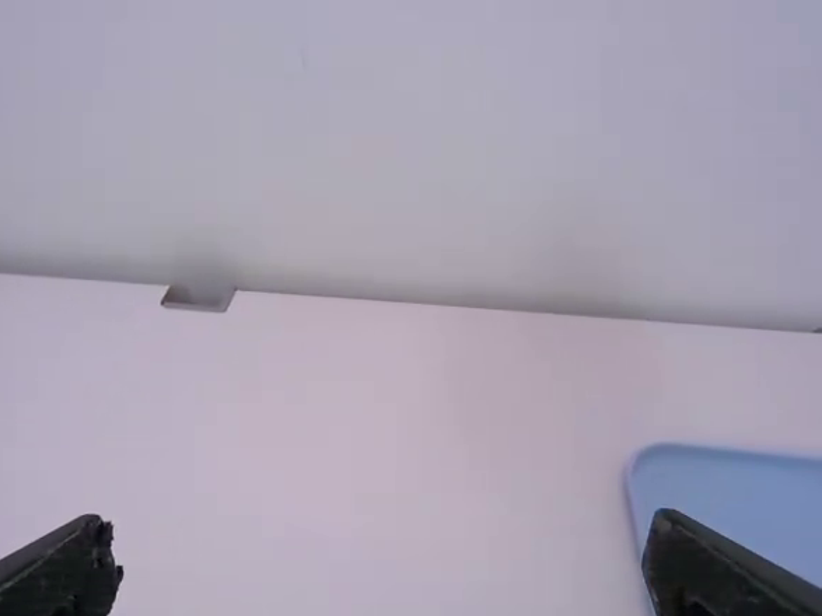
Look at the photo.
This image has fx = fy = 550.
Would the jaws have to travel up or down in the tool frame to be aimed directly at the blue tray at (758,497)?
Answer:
Down.
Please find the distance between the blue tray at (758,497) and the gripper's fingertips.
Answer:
36.8 centimetres.
